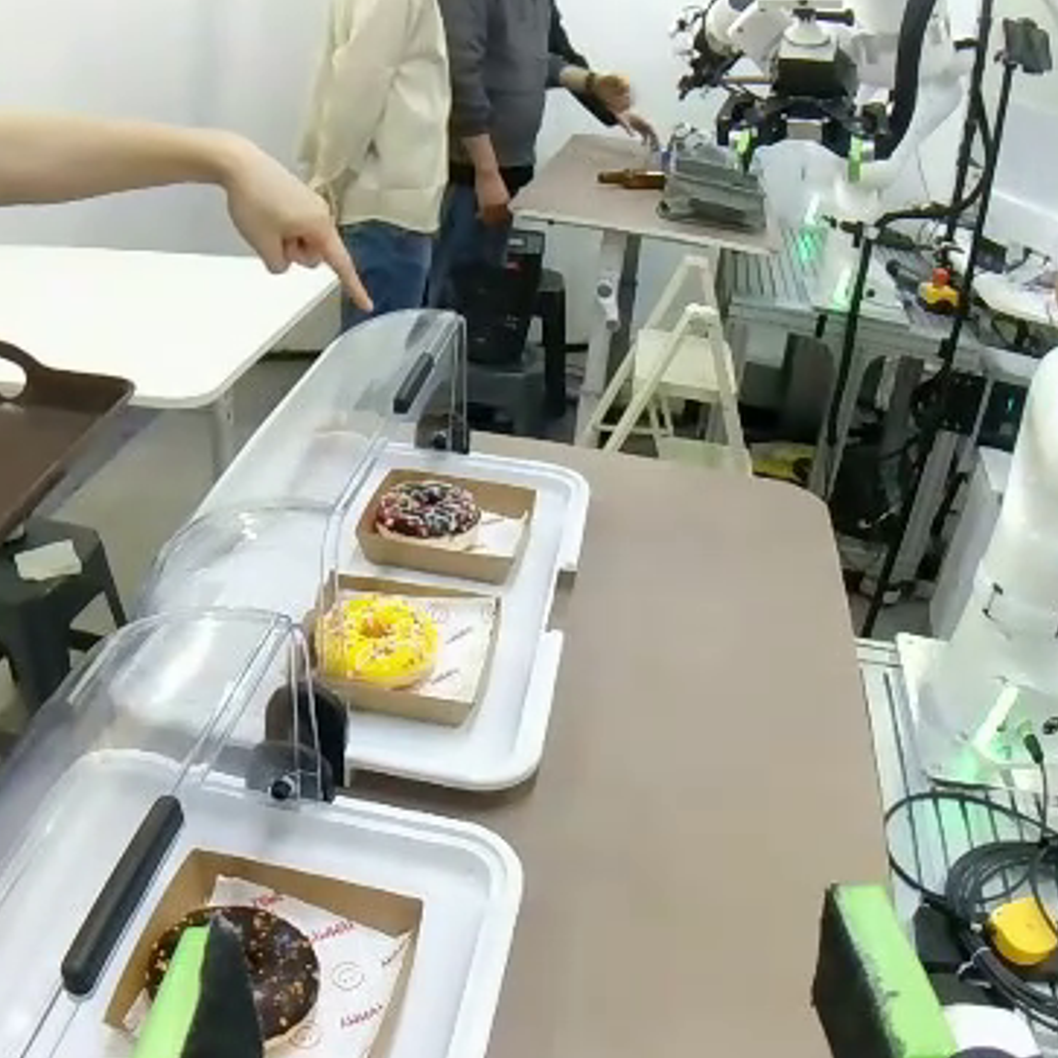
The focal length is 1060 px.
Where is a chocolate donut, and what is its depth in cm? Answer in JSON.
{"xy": [426, 511], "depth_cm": 93.2}
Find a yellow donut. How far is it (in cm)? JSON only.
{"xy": [374, 636], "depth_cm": 78.2}
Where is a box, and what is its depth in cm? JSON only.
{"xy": [505, 499], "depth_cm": 99.3}
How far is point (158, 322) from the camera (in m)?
1.398
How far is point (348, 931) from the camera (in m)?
0.592
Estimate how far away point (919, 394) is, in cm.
272.3
